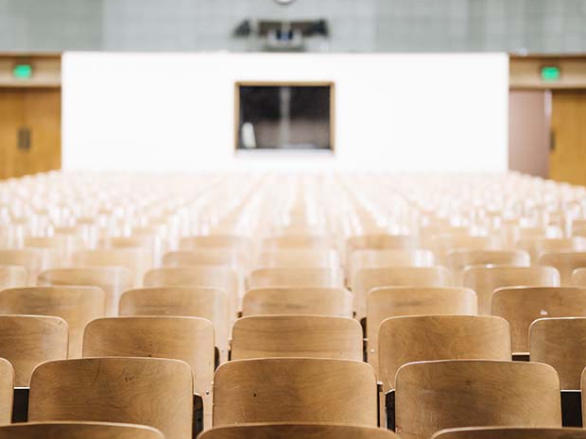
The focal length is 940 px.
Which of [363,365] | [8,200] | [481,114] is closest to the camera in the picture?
[363,365]

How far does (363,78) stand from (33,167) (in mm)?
7750

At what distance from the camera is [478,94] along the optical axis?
61.9 feet

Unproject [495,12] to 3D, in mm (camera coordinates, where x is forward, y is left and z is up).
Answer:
(18717, -4020, 4103)

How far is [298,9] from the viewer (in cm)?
1857

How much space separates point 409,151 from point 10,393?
16819 mm

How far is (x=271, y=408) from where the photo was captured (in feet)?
8.49

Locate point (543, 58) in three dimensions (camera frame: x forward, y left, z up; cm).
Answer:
(1955, -520, 335)

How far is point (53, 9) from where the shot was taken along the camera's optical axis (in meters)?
18.8

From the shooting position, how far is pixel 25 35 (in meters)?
18.7

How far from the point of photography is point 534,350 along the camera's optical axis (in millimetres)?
3259

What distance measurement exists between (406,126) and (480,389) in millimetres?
16735

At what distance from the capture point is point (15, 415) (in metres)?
3.03

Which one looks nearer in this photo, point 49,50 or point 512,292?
point 512,292

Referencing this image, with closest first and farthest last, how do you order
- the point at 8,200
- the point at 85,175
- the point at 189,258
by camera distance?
the point at 189,258 → the point at 8,200 → the point at 85,175

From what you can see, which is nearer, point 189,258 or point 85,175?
point 189,258

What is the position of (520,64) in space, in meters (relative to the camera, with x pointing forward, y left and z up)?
(19.60, -4.72, 3.22)

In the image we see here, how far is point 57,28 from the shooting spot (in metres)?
18.8

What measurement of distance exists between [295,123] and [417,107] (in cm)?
249

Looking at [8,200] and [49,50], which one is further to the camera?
[49,50]

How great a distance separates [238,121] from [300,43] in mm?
2011

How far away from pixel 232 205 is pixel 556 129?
41.7 feet

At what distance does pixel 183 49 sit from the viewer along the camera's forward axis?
1864 centimetres
